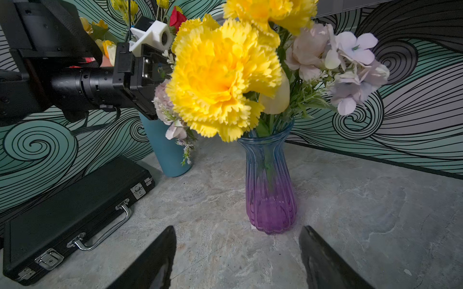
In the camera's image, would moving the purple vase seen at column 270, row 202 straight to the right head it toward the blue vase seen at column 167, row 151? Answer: No.
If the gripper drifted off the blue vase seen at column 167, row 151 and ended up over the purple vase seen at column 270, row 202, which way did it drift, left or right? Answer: Right.
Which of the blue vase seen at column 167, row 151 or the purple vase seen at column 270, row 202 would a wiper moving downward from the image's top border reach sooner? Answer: The blue vase.
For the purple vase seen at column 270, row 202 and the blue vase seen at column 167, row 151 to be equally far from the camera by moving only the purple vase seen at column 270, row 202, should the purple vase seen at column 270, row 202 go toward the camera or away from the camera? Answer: Away from the camera.
